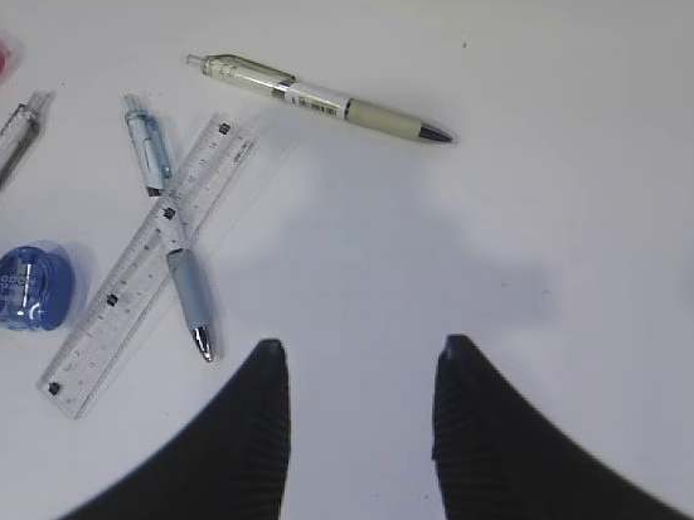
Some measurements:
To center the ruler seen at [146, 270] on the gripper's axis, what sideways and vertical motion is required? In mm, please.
left: 100 millimeters and down: 74 millimeters
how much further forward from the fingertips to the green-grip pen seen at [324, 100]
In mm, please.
212 millimeters
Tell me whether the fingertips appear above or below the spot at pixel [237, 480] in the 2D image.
above
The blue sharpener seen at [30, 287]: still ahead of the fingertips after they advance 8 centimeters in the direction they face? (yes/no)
yes
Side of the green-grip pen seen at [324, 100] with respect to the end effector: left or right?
left
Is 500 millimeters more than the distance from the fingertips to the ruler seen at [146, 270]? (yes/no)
yes
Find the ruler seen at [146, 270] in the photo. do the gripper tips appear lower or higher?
lower
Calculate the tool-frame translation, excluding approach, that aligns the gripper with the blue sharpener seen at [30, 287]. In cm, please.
left: 15.2 centimeters and down: 7.7 centimeters
